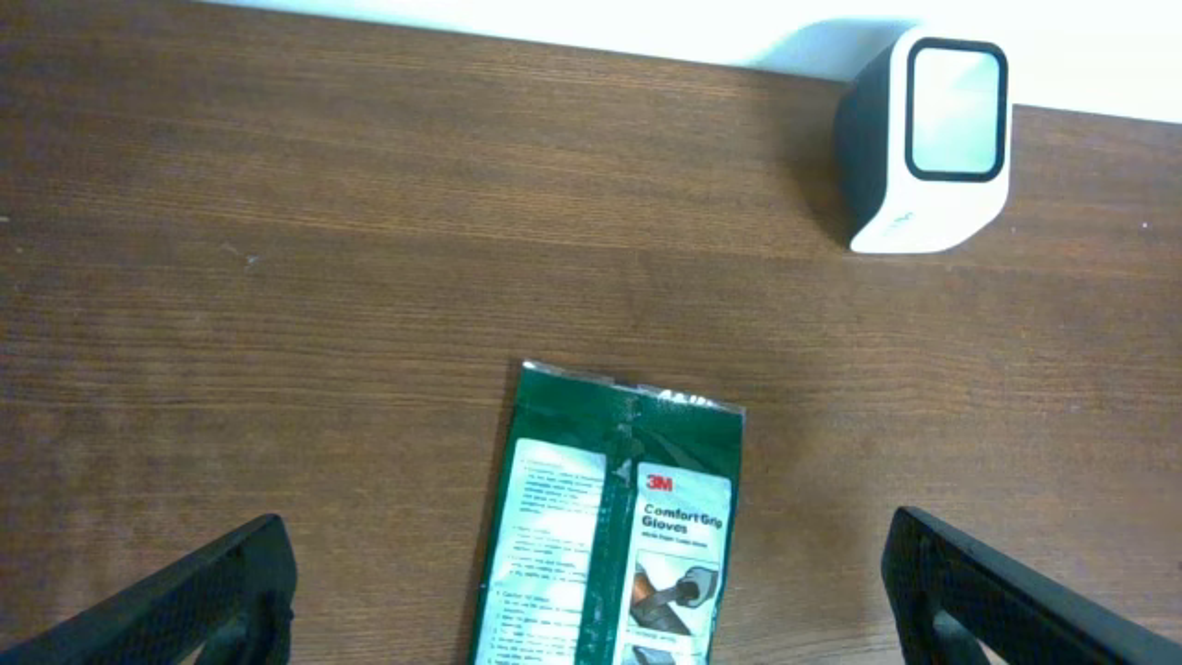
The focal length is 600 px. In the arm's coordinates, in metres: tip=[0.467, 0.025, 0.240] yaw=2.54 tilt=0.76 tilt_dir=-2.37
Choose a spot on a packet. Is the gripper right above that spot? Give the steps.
Packet: at (614, 516)
Going straight down, the gripper lands at: (507, 519)
Error right in the image ≈ 0.059 m
Error up in the image ≈ 0.002 m
Image right, in the arm's axes = (cos(yaw), sin(yaw)) = (cos(2.54), sin(2.54)) = (-0.824, 0.566)
Image up, in the arm's axes = (-sin(yaw), cos(yaw)) = (-0.566, -0.824)
Move = error right × image right + error up × image up = 0.059 × (-0.824, 0.566) + 0.002 × (-0.566, -0.824) = (-0.050, 0.032) m
Target = tip + move = (0.467, 0.025) + (-0.050, 0.032) = (0.417, 0.057) m
Length of the move = √((-0.050)² + 0.032²) = 0.059 m
Lined up (within 0.02 m)? 0.059 ≥ 0.02, so no
